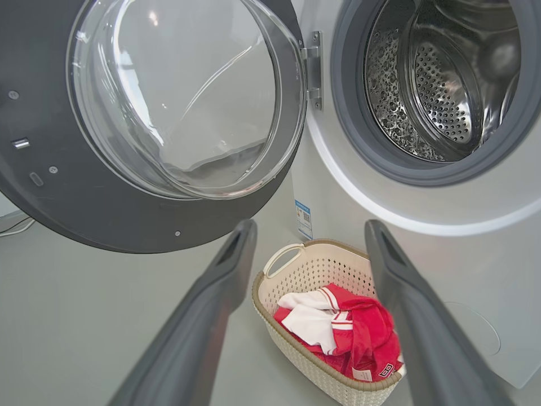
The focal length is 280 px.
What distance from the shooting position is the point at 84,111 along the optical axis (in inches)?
12.26

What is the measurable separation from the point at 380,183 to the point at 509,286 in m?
0.251

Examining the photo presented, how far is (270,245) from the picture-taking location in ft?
2.783

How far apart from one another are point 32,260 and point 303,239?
2.908ft

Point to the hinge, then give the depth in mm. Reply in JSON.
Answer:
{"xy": [313, 68], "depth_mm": 490}

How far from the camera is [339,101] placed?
0.488 metres

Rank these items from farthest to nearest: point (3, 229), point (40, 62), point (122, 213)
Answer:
point (3, 229) → point (122, 213) → point (40, 62)

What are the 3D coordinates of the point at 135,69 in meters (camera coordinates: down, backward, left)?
(-0.146, -0.331, 0.147)

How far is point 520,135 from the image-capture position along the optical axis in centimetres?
30.1

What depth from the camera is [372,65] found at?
45.4 cm

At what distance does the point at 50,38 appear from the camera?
0.920 feet

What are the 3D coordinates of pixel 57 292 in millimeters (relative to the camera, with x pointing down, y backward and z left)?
(245, -789, 579)

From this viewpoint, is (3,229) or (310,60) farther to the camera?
(3,229)

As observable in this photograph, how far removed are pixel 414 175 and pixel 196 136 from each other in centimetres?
33.4

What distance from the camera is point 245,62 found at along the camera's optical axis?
40.0 centimetres

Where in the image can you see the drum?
[435,96]

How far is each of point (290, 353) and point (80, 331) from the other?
20.00 inches

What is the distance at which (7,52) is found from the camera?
0.856 feet

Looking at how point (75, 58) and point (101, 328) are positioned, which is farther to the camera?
point (101, 328)
